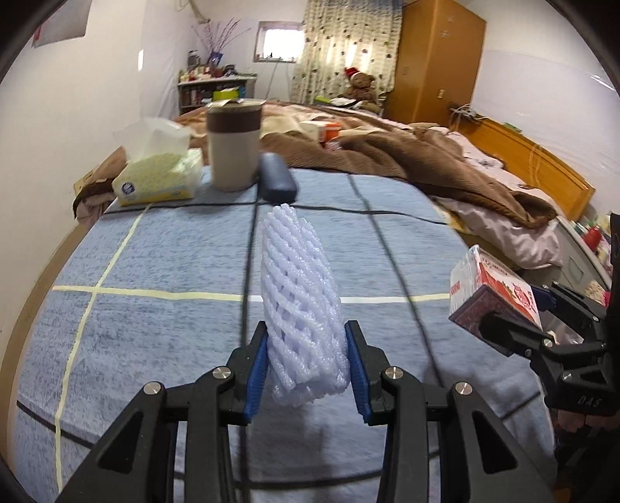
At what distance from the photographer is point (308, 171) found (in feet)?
1.363

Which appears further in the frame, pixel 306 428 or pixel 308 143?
pixel 308 143

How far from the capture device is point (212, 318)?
18.7 cm

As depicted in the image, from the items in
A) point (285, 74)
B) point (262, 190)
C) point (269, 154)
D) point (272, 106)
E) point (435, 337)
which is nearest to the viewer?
point (435, 337)

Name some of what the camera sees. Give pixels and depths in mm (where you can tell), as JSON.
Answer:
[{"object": "tissue pack", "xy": [159, 177], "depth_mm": 275}, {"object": "dark blue glasses case", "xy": [276, 181]}, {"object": "blue checked tablecloth", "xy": [155, 262], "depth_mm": 218}, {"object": "carton", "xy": [491, 289], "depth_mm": 106}, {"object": "white foam fruit net", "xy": [300, 306]}]

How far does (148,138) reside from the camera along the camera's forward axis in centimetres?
25.7

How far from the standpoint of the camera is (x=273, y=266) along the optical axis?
0.377ft

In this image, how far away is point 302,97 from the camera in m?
2.024

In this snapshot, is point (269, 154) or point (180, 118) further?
point (180, 118)

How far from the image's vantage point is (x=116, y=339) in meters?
0.151

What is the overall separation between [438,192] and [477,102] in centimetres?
173.3

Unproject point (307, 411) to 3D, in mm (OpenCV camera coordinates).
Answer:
(1, 100, 145)

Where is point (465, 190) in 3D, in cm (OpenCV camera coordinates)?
(49.7, -24.1, 59.8)

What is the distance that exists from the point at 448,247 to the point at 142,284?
15.38 inches

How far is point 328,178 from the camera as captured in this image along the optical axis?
1.332ft

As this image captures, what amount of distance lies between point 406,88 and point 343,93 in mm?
697

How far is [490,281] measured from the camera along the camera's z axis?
111 mm

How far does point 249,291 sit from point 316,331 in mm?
132
